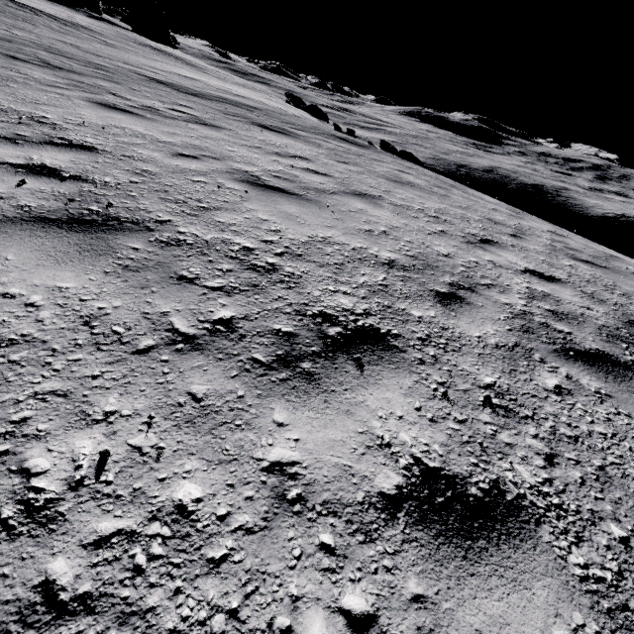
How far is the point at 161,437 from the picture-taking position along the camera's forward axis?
1259mm

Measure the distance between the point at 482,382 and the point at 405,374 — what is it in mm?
562

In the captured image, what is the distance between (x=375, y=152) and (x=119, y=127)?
30.5 feet

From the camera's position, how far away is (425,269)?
11.1 feet

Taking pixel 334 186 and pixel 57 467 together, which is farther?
pixel 334 186

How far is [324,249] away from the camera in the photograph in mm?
3154

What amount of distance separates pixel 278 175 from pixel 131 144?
207 cm

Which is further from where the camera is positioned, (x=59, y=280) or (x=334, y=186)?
(x=334, y=186)

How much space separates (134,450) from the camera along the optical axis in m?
1.19

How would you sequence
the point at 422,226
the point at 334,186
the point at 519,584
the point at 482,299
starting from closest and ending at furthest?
the point at 519,584 → the point at 482,299 → the point at 422,226 → the point at 334,186

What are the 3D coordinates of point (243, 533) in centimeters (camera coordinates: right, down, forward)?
(-25, 73, 107)

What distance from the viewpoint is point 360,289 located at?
2.66 m

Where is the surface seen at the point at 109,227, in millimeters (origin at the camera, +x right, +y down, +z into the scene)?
(-1600, -691, 2443)

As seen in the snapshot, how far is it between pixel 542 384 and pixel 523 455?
0.79 meters

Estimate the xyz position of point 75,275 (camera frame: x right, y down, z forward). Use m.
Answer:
(-1.44, -0.25, 1.90)

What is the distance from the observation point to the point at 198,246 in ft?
8.40

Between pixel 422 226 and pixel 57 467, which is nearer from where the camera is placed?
pixel 57 467

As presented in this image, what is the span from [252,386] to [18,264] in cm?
159

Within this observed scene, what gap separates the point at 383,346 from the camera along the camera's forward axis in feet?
6.93

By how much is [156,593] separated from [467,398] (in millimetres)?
1713

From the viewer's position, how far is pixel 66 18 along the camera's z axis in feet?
75.7

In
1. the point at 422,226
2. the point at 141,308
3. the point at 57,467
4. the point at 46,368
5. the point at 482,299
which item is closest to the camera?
the point at 57,467

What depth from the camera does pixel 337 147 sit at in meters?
9.55
